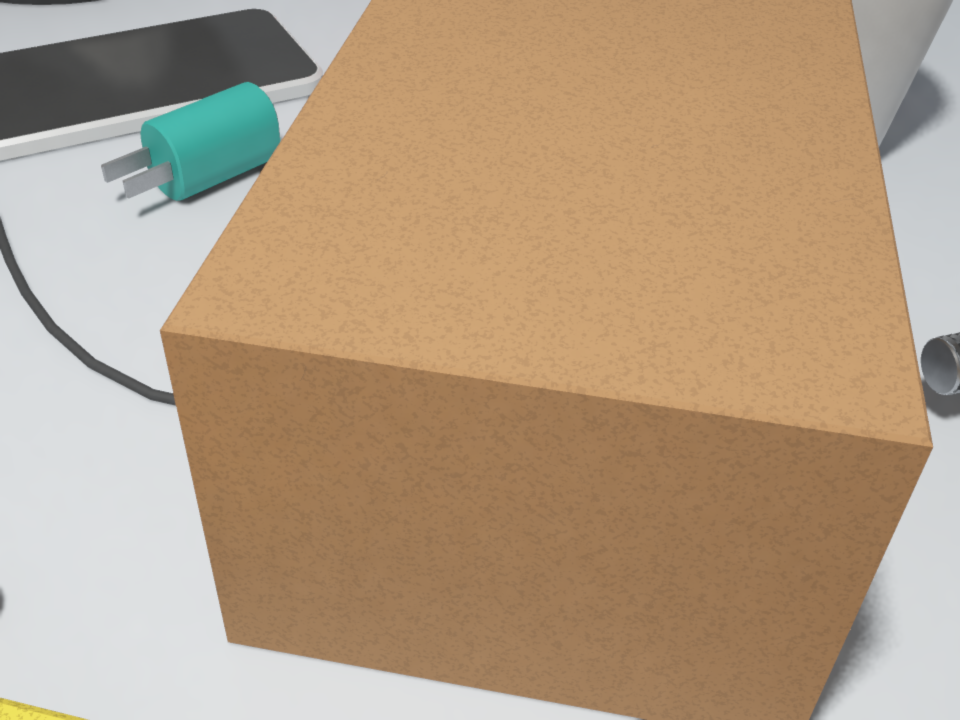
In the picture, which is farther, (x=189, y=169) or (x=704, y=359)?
(x=189, y=169)

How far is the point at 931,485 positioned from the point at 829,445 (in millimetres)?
131

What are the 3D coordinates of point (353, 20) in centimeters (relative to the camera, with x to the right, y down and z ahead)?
(-5.6, -15.0, 47.3)

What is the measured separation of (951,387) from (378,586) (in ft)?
0.535

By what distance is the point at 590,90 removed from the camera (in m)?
0.239

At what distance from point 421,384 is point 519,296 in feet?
0.081

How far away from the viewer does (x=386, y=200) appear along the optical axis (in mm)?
204

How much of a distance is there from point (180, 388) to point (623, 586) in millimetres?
87

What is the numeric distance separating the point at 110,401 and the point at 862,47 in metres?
0.253

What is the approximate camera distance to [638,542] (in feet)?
0.614

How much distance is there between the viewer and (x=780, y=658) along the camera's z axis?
0.661 feet

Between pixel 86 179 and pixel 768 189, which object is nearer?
pixel 768 189

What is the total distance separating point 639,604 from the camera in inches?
7.82

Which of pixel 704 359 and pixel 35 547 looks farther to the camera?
pixel 35 547

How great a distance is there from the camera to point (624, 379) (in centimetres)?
16.8

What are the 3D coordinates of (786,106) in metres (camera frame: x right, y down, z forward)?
(0.068, -0.056, 0.237)

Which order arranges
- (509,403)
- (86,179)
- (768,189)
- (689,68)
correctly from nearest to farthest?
(509,403), (768,189), (689,68), (86,179)

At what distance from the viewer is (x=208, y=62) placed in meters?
0.421

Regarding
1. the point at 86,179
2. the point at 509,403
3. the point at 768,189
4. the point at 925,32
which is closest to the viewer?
the point at 509,403

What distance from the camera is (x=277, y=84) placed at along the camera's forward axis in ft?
1.345

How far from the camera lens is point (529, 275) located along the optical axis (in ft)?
0.615

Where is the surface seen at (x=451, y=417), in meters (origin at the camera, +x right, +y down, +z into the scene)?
(-0.005, 0.009, 0.175)
